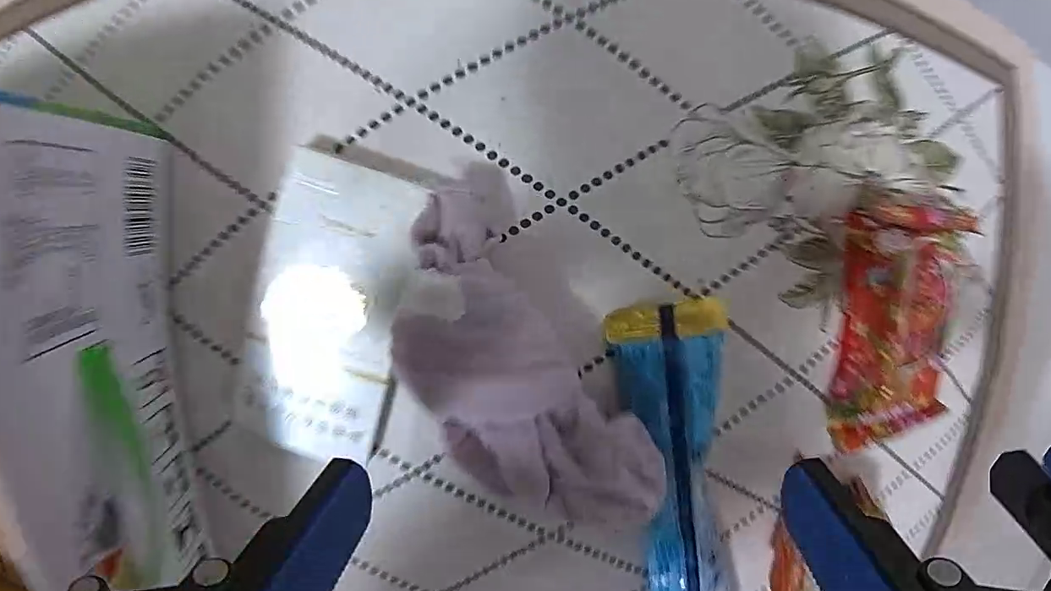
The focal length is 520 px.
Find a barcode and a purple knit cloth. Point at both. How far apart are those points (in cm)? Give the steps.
Barcode: pixel (139, 177), depth ≈ 11.8 cm
Purple knit cloth: pixel (500, 384), depth ≈ 14.3 cm
Gap in the image plane ≈ 13.5 cm
Depth gap = 14.3 - 11.8 = 2.5 cm
Straight-line distance = √(gap in the image plane² + depth gap²) = √(13.5² + 2.5²) = 13.7 cm
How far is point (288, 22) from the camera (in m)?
0.139
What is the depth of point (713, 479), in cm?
20.8
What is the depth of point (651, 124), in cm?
17.3
